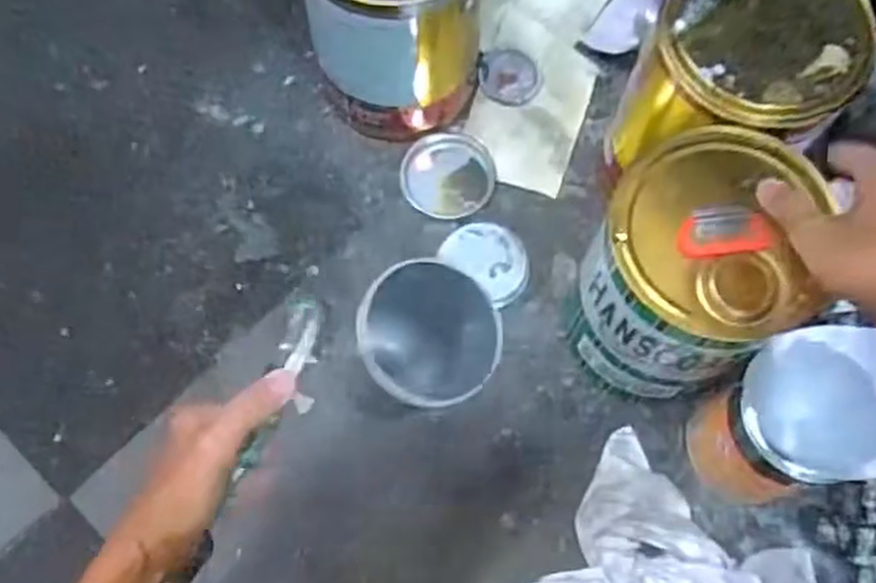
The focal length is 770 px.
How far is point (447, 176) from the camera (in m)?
0.789
